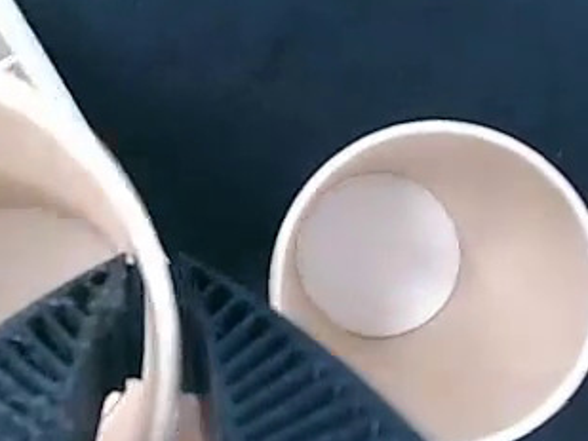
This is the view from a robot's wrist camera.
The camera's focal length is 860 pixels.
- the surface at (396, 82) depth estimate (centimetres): 27.5
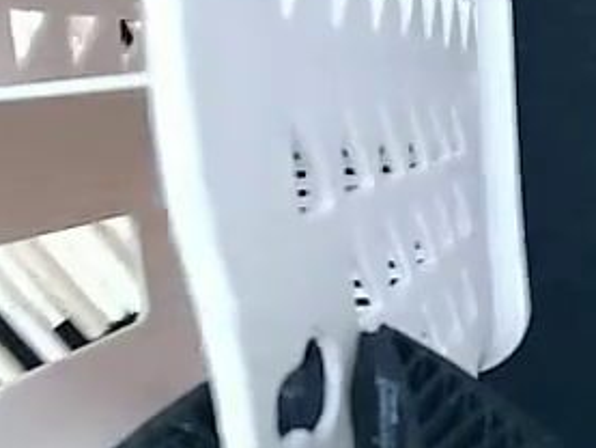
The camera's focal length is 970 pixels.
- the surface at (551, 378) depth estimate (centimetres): 26.3
